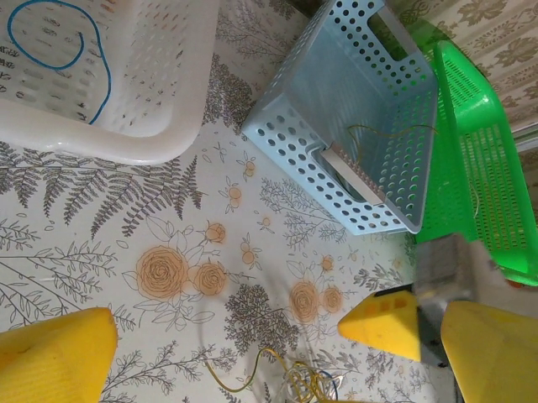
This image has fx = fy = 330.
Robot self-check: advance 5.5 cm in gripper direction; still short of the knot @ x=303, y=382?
Yes
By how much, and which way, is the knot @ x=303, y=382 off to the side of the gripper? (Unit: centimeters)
Right: 2.7 cm
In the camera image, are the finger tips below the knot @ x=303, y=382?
No
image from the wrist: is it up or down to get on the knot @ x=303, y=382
Down
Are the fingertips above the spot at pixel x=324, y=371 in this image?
Yes
